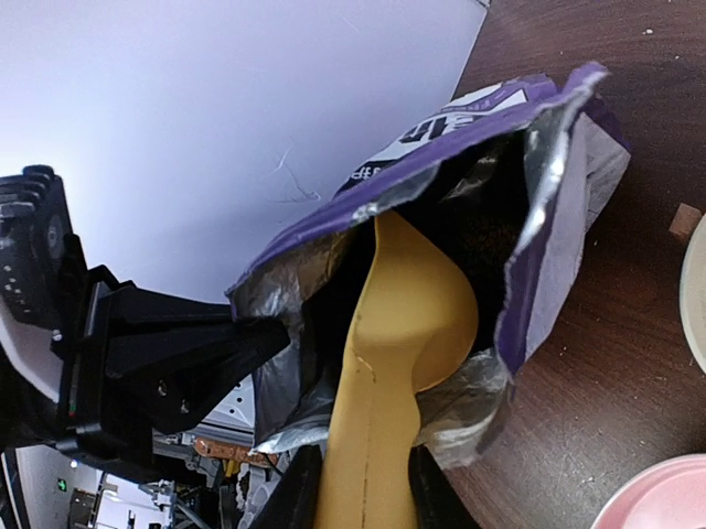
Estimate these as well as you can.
**Question:** Say whether the point at (x=271, y=412) is located less than 40 cm from the camera that shot this. Reply YES or NO.
**Answer:** YES

**Question:** What's the as-the-crow-flies distance from the point at (x=381, y=294) to the point at (x=391, y=406) (centimetres)? Roughly is fine.
**Answer:** Estimated: 4 cm.

**Question:** Nearer to camera: the point at (x=547, y=51), or the point at (x=381, y=294)?
**Answer:** The point at (x=381, y=294) is nearer.

**Question:** How far away from the viewer does the point at (x=105, y=384) sit (centimetres)? Roughly is fine.
**Answer:** Close to 12 cm.

**Question:** Answer this for the image: the point at (x=391, y=406) closer to the camera than the point at (x=654, y=353)? Reply YES or NO.
**Answer:** YES

**Question:** Could you estimate how far the point at (x=196, y=99) is from the camera (centimetres)? Roughly is fine.
**Answer:** It's 52 cm away.

